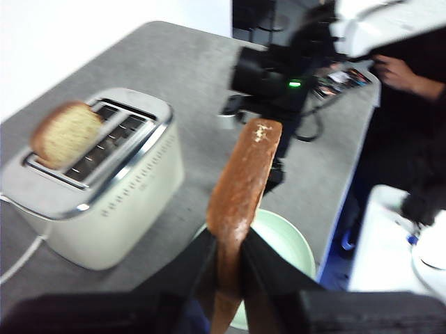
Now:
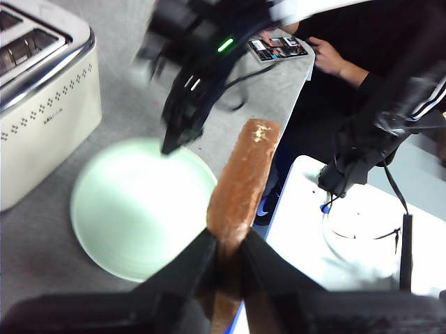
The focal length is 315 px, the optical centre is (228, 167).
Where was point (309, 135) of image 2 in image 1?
[387, 160]
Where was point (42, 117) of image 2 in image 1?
[139, 186]
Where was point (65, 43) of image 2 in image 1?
[151, 122]
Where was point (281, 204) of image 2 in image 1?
[364, 236]
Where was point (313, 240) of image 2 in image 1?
[405, 275]
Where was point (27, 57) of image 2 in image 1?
[124, 138]
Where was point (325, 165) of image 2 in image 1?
[407, 194]
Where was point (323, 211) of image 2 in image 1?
[410, 242]
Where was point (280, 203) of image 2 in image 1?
[362, 235]
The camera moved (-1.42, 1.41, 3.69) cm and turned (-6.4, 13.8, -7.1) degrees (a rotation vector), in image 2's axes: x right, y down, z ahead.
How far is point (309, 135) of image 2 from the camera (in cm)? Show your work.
In image 1: (387, 160)
Lens distortion: small
Corrected for the turn = (387, 160) rotated by (6.4, -13.8, 7.1) degrees = (303, 140)
Shift in x = 303 - 309 = -6 px, too small to triangulate
Estimated depth ≈ 104.3 cm
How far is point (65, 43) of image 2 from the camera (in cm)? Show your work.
In image 1: (151, 122)
Lens distortion: small
Corrected for the turn = (151, 122) rotated by (6.4, -13.8, 7.1) degrees = (70, 64)
Shift in y = 64 - 43 = 21 px
Pixels from centre = 64 - 167 = -103 px
Depth = (focal length × move down - pixels from centre × move ahead) / shift = (315 × 1.41 - (-103) × 3.69) / 21 = (444.15 - (-380.07)) / 21 = 824.22 / 21 = 39.2 cm
